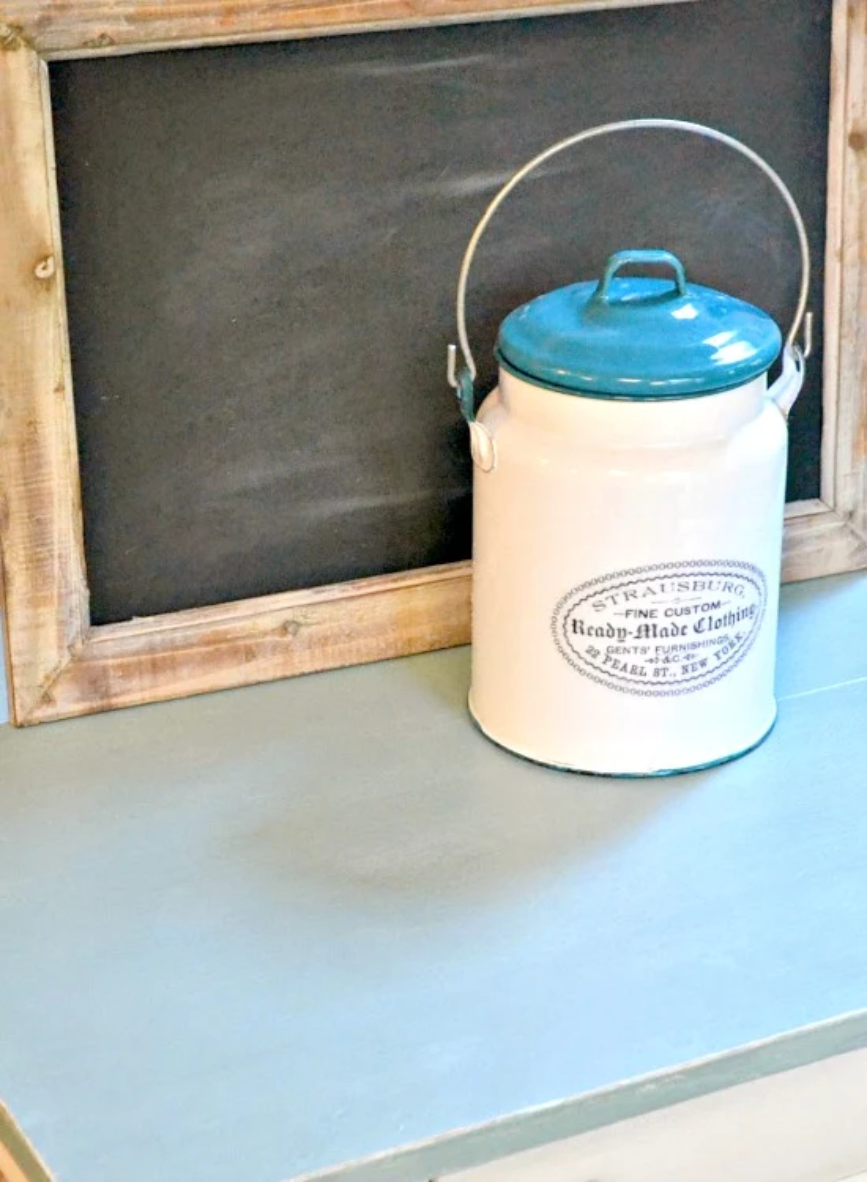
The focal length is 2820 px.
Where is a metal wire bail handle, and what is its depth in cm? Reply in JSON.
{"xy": [590, 134], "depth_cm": 133.1}
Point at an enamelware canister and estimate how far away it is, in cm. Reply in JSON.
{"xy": [629, 512], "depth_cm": 130.3}
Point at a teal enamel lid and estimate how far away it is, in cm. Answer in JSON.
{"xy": [639, 336], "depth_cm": 129.8}
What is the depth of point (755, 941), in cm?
123.3
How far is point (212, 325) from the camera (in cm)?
136.6
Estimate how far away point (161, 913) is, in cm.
126.3
